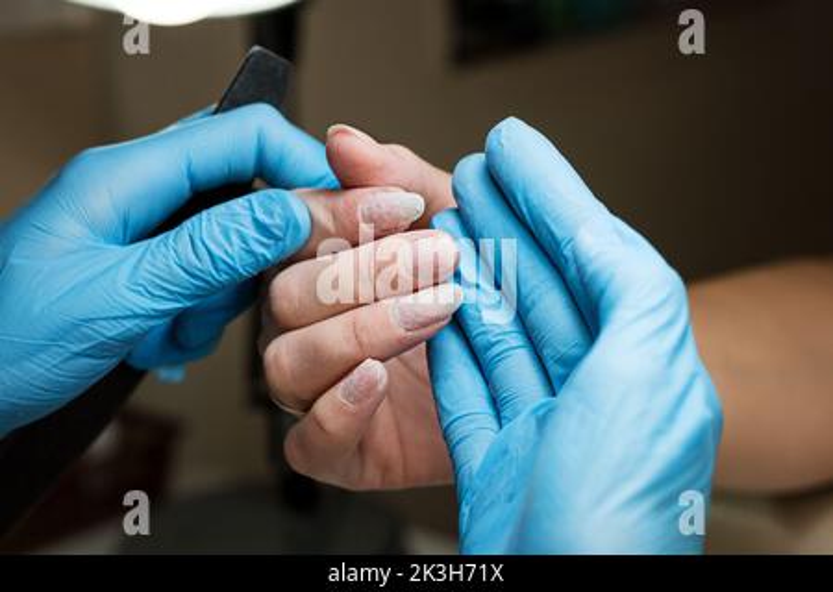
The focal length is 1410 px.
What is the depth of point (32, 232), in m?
0.553
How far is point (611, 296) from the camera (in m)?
0.459
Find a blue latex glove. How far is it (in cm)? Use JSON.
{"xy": [571, 372], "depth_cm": 49.1}
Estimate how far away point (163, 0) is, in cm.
53.0
